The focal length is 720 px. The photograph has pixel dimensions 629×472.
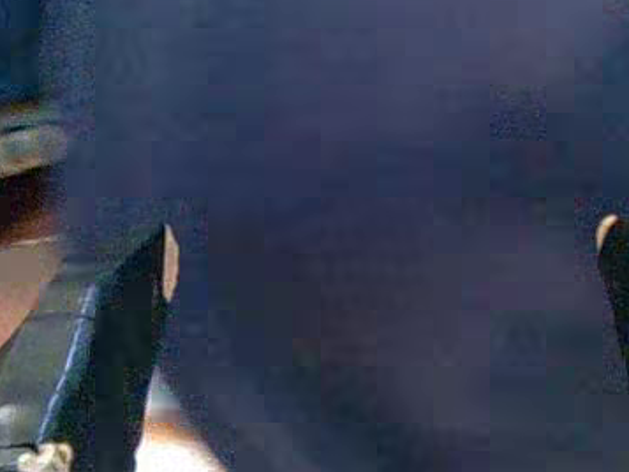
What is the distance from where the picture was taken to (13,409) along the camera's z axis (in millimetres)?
72

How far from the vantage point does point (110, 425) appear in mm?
84

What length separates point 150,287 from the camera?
104 mm

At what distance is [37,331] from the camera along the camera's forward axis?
0.081 m

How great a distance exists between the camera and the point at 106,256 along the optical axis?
0.094 m

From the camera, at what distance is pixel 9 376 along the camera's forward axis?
0.076 meters

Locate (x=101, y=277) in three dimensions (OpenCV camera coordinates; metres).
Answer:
(-0.026, 0.005, 0.088)

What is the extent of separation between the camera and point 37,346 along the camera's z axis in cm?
7.9

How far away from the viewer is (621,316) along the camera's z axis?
10.3 cm

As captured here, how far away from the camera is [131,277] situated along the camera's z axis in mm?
94
